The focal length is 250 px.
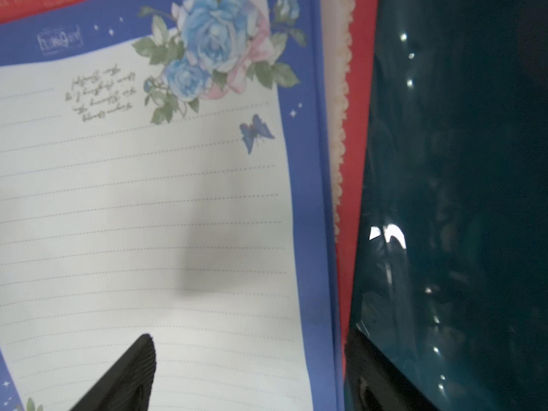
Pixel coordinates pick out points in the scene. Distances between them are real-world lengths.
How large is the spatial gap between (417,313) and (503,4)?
3.39 inches

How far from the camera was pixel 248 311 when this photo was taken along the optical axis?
0.106 metres

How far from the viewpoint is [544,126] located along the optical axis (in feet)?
0.247

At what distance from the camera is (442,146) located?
0.262 ft

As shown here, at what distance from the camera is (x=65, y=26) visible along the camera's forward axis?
0.083 m

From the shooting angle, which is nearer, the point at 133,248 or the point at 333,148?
the point at 333,148

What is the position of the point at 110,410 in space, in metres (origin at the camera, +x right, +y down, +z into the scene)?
(-0.043, 0.050, 0.062)

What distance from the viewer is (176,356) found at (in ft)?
0.389

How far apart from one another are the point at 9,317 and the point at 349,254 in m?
0.163

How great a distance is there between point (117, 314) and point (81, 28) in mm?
114

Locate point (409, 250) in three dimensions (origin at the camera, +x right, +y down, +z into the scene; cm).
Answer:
(4.5, 1.4, 9.0)

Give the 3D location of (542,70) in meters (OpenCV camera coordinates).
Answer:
(0.068, -0.032, 0.071)

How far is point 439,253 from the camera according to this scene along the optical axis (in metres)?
0.088

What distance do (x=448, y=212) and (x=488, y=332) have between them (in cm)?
4.2

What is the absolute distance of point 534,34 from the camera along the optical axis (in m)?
0.069

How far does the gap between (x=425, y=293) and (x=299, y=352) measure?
0.052 meters

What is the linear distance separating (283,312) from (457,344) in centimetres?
6.0

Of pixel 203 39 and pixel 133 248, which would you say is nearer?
pixel 203 39

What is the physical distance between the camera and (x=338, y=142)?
0.275ft

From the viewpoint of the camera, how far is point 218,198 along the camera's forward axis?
0.095m
